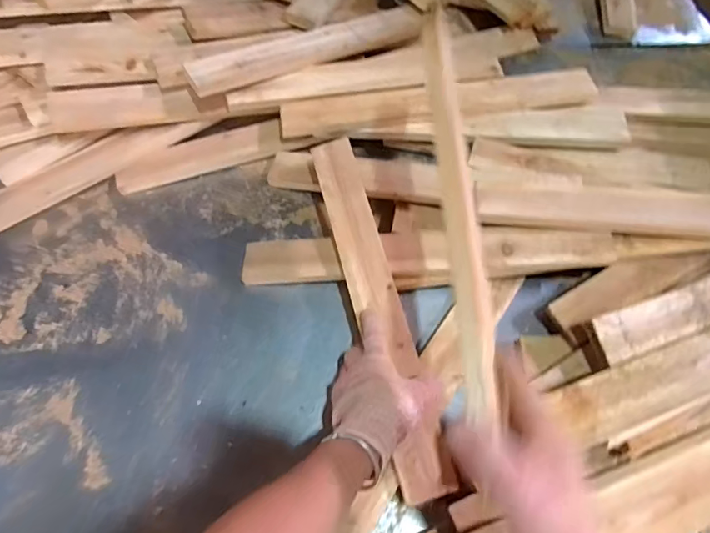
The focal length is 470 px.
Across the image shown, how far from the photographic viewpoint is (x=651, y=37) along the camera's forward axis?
0.968m

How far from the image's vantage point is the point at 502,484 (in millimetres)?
331

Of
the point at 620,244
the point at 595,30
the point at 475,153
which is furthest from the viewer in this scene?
the point at 595,30

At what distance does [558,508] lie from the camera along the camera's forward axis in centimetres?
31.5

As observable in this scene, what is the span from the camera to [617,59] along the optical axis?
93.0 centimetres

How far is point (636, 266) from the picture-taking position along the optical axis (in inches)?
25.60

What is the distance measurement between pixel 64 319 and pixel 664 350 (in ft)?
2.518

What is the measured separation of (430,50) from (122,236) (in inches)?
20.74

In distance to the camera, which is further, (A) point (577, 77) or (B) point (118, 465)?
(A) point (577, 77)

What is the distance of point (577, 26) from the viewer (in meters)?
0.974

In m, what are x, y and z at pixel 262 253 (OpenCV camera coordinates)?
(-0.133, -0.020, 0.659)

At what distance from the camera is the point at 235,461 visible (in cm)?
57.0

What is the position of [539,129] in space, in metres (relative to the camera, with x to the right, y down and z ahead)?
(0.295, -0.220, 0.742)

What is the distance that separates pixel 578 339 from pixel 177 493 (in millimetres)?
524

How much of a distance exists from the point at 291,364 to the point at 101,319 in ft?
0.904

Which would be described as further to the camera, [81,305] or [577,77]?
[577,77]

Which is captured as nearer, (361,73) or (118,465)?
(118,465)

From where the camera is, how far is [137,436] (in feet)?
1.899

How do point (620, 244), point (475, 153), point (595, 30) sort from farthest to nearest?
point (595, 30)
point (475, 153)
point (620, 244)

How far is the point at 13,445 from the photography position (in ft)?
1.876

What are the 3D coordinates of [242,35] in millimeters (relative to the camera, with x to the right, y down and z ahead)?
(-189, -385, 749)

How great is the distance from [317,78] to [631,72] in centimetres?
64.2

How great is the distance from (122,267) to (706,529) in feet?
2.640
